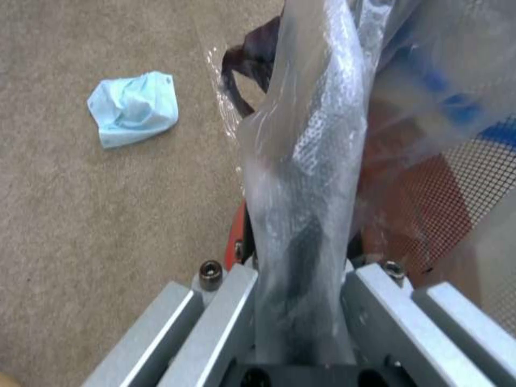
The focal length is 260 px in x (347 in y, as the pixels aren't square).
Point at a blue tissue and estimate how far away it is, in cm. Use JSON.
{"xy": [131, 109], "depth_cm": 35.7}
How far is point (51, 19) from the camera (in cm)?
42.3
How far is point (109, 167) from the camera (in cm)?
36.9
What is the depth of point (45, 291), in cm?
32.0
